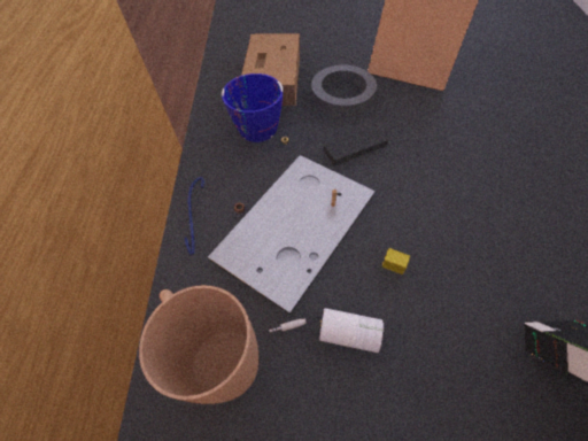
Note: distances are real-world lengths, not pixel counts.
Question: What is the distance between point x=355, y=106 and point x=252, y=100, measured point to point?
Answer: Approximately 6.6in.

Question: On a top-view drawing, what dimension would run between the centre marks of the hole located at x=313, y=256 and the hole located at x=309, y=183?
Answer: Approximately 4.5in.

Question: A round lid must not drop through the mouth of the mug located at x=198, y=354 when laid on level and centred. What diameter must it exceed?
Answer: Approximately 3.2in.

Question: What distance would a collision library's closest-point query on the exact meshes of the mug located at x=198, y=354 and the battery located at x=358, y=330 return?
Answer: Approximately 2.5in.

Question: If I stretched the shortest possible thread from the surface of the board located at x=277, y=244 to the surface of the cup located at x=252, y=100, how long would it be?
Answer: Approximately 2.4in.

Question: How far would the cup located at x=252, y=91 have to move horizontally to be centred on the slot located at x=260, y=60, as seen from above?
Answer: Approximately 4.9in.

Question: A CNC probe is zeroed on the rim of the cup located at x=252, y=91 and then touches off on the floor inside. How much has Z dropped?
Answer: Approximately 2.5in.

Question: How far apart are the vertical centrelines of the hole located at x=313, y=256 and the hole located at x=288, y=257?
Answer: Approximately 1.2in.

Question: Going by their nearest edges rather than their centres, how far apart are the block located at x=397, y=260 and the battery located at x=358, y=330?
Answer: Approximately 2.7in.

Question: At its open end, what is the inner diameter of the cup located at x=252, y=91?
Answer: Approximately 3.3in.

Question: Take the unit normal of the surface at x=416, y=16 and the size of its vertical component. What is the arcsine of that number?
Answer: Approximately 23 degrees.

